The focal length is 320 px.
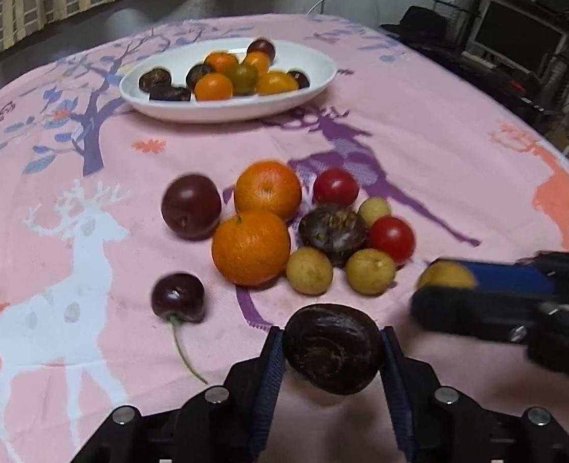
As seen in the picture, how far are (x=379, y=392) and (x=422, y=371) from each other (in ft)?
0.211

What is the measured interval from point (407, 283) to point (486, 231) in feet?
0.317

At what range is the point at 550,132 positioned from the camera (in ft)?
2.917

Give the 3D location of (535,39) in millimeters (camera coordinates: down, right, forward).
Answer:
(-895, 1036, 851)

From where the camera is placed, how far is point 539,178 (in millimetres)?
271

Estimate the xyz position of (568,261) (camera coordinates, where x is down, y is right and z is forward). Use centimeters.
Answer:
(1.1, 13.0, 10.1)

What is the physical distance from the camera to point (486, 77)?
83.7 centimetres

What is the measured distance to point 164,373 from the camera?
13.8cm

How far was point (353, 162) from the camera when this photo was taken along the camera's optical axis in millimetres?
257

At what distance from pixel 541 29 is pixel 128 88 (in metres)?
1.533

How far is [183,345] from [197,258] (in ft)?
0.184

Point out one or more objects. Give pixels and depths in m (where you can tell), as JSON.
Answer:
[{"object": "cherry", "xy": [179, 297], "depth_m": 0.147}, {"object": "white oval plate", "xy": [320, 78]}, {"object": "dark plum", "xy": [190, 206], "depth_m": 0.180}]

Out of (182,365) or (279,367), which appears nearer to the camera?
(279,367)

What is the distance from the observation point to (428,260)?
193 mm

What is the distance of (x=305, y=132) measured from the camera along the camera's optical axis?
0.940 feet

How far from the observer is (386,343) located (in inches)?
3.92

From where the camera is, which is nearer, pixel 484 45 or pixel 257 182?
pixel 257 182
